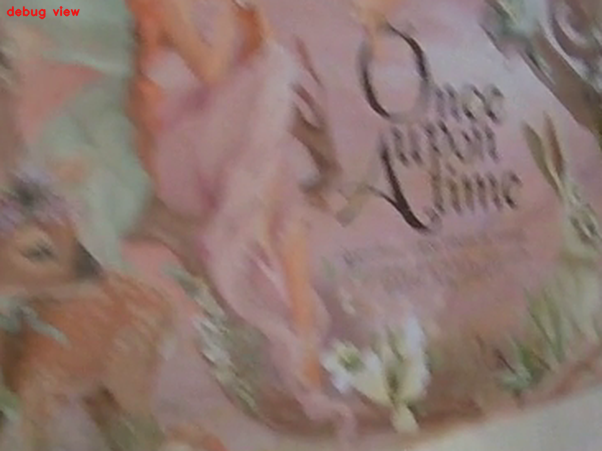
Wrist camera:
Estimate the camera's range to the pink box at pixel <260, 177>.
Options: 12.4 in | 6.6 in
6.6 in

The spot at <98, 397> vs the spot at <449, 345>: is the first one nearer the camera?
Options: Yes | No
Yes

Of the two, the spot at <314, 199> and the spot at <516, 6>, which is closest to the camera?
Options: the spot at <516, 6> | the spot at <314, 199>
the spot at <314, 199>

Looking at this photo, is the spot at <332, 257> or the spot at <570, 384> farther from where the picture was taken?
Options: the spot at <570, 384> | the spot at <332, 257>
the spot at <570, 384>

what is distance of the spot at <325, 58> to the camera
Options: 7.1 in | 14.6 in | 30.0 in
7.1 in

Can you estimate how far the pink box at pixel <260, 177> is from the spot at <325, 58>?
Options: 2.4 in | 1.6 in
1.6 in

